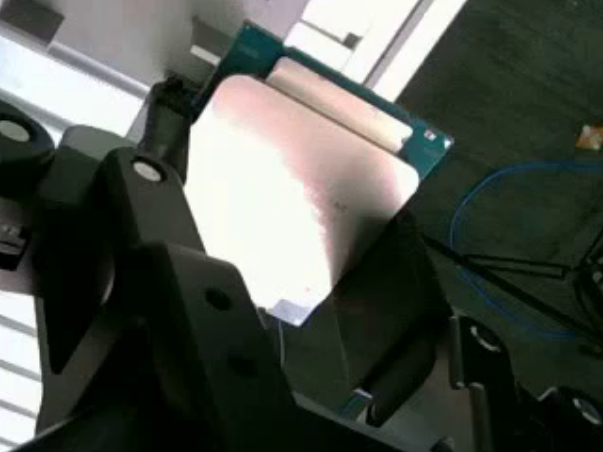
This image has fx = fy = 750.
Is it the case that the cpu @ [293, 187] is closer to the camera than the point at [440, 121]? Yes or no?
yes
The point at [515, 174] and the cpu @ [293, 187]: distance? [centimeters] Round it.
136 cm
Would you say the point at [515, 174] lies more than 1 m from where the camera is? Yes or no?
yes
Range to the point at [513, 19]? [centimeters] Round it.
127 cm
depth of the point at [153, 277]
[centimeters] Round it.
9 cm
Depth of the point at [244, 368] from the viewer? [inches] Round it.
3 in
